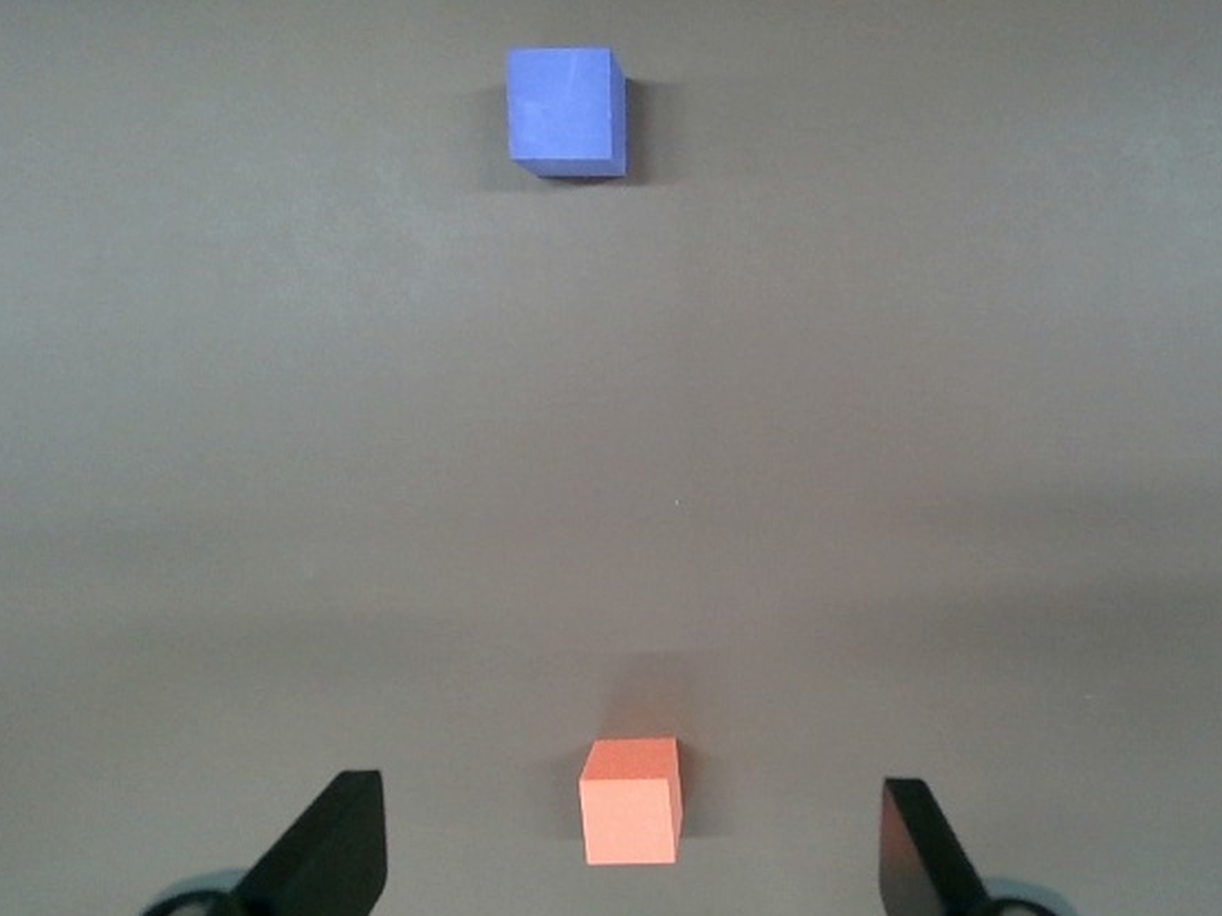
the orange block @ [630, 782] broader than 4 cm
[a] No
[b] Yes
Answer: b
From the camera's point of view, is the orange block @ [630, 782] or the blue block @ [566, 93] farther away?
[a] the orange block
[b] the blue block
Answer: a
